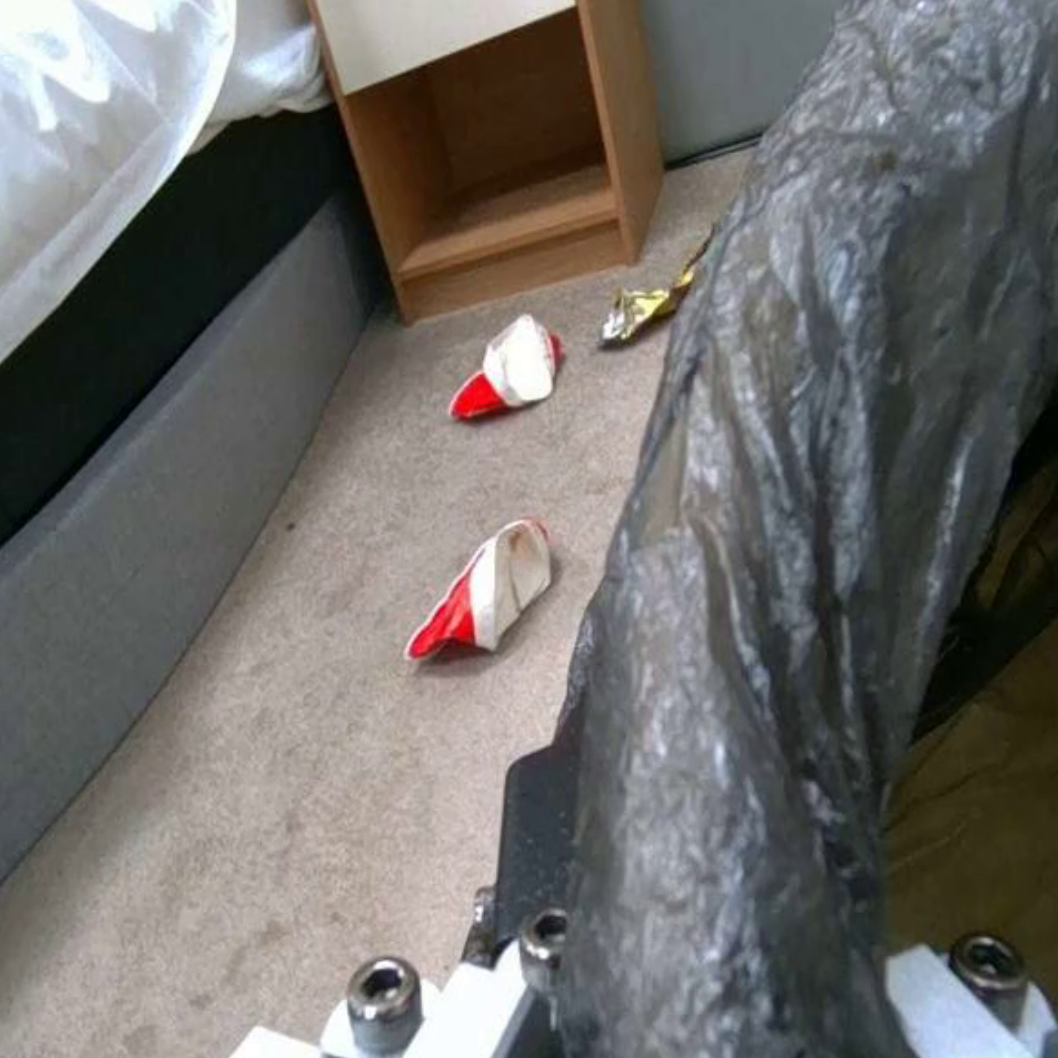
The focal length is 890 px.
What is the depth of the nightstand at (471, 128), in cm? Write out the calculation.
Real size ≈ 41.6 cm
Endpoints: (356, 159), (649, 82)
Size in the image = sqrt((649 - 356)^2 + (159 - 82)^2) = 303 px
Depth = focal length * real size / size in the image = 890 * 41.6 / 303 = 122.2 cm
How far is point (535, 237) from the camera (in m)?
1.228
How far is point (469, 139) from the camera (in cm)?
136.1
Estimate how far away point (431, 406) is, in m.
1.083
